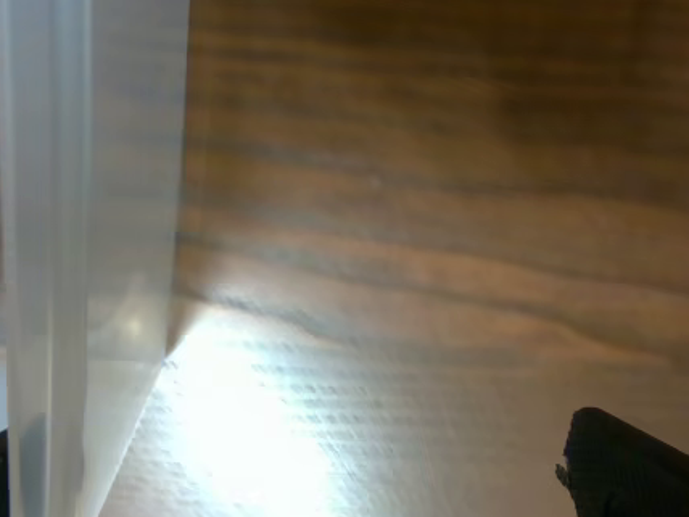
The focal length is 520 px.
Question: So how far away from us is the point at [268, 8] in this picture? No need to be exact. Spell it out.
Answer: fourteen centimetres

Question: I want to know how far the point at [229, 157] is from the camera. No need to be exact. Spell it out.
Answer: fifteen centimetres

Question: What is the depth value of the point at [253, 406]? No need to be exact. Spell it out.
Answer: seventeen centimetres

